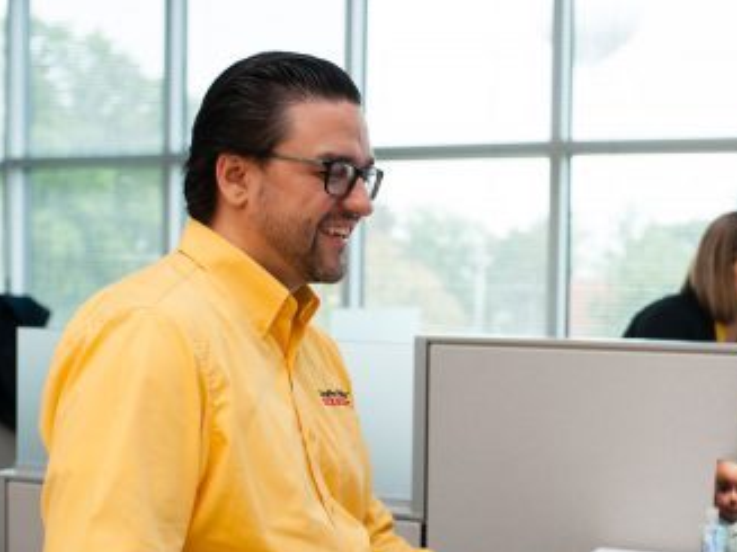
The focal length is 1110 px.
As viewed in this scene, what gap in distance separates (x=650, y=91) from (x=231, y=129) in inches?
130

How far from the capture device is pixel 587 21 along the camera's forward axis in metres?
4.49

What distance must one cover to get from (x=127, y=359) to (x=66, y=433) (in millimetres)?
92

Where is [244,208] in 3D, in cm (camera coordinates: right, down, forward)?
(-15, -8, 140)

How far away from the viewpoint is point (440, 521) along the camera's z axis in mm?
1937

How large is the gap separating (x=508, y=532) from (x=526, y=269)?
290 centimetres

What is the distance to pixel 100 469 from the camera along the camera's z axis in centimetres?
110

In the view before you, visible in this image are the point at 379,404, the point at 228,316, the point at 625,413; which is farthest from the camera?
the point at 379,404

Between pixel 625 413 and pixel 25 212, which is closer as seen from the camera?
pixel 625 413

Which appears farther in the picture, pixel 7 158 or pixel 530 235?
pixel 7 158

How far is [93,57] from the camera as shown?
5.58 metres

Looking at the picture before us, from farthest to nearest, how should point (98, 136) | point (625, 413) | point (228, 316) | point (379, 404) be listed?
point (98, 136)
point (379, 404)
point (625, 413)
point (228, 316)

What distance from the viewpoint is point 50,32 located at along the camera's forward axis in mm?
5697

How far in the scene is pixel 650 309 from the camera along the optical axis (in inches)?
112

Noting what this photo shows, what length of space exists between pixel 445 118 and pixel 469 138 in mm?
150

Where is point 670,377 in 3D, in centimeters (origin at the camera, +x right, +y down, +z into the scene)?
(47, 16, 171)

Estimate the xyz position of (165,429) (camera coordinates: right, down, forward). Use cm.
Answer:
(-20, 15, 114)

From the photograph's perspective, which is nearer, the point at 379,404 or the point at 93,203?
the point at 379,404

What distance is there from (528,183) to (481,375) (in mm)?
2863

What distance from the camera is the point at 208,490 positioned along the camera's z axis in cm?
121

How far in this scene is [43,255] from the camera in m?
5.80

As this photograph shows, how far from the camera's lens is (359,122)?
56.5 inches

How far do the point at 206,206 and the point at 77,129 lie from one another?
174 inches
